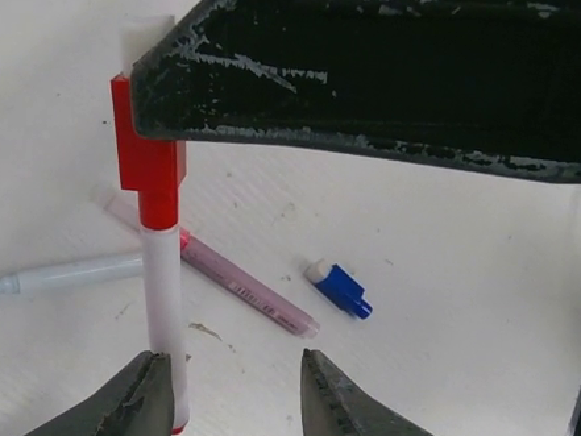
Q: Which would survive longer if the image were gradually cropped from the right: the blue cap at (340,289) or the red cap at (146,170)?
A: the red cap
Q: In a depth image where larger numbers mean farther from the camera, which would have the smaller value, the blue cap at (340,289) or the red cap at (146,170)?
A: the red cap
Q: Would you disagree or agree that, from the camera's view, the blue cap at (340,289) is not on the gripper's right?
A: disagree
